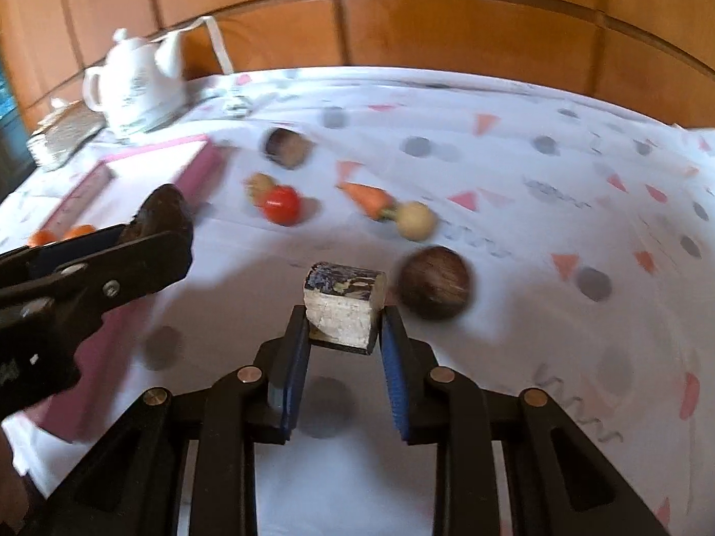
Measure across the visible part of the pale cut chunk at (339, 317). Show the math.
Physical size ≈ 3.0 cm
Edge pixels: (334, 347), (349, 265)
Apparent size = √((349 − 334)² + (347 − 265)²) = 83 px
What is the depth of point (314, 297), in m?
0.108
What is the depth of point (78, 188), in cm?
27.9
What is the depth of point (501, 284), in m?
0.173
